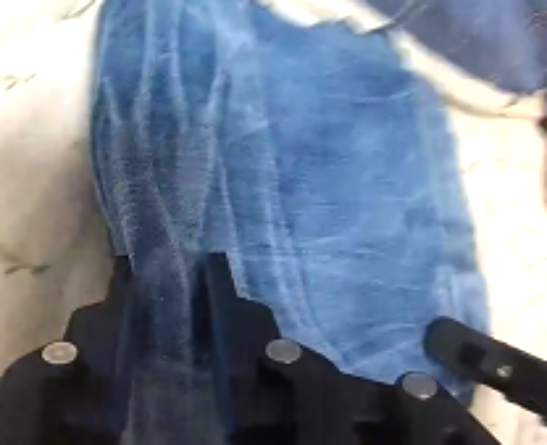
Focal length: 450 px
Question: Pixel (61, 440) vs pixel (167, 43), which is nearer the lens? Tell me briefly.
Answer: Pixel (61, 440), it seems.

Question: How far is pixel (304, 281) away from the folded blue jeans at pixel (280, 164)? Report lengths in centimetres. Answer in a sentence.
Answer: They're about 4.2 cm apart.

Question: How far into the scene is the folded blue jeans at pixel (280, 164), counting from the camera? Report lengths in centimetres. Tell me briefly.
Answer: Looks like 15.9 cm.

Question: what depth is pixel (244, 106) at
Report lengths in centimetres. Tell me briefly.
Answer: 15.2 cm from the camera.

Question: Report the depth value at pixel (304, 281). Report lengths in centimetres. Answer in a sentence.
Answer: It's 15.7 cm away.

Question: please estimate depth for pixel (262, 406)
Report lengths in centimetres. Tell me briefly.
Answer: About 7.6 cm.

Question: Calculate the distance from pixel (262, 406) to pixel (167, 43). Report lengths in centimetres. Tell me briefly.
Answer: About 12.1 cm.

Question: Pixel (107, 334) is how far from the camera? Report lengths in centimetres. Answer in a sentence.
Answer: It's about 8.3 cm away.

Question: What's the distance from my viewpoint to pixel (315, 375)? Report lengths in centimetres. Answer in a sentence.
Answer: The depth is 8.0 cm.

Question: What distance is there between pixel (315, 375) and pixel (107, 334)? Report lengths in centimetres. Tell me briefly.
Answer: About 4.1 cm.

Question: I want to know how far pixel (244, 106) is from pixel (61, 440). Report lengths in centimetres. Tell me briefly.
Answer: About 12.1 cm.

